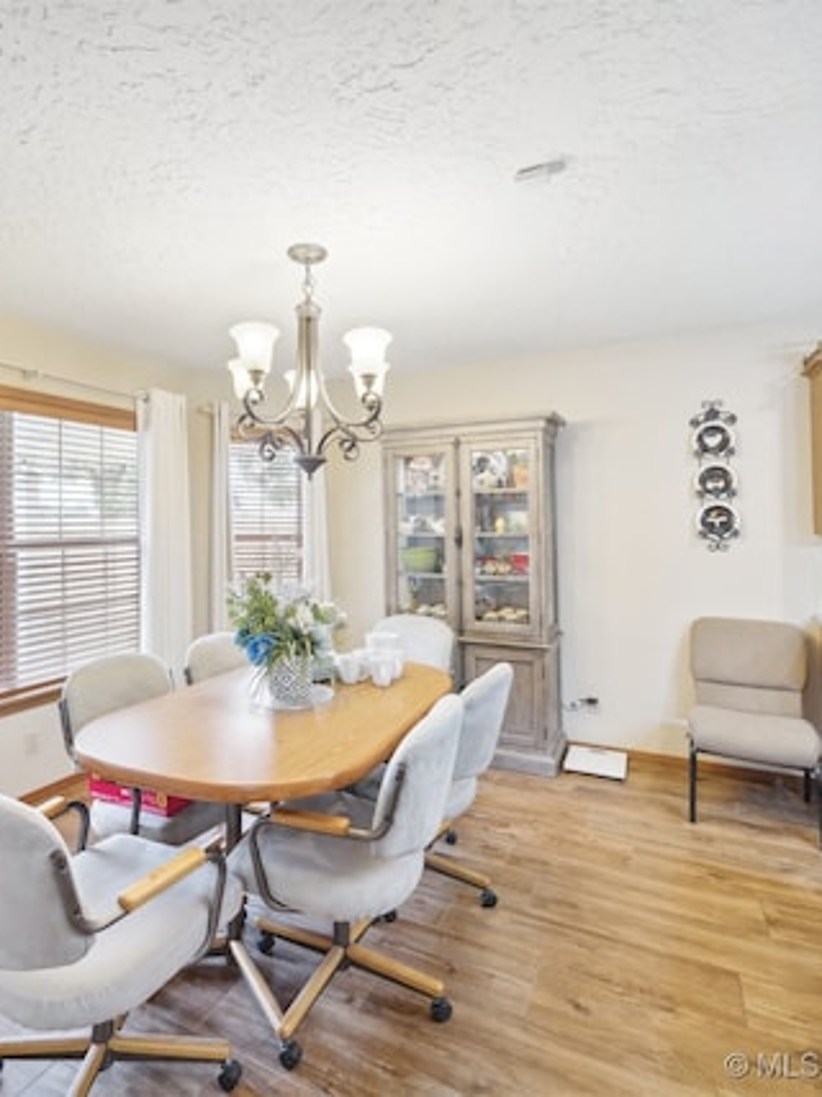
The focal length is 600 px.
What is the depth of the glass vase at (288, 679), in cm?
218.4
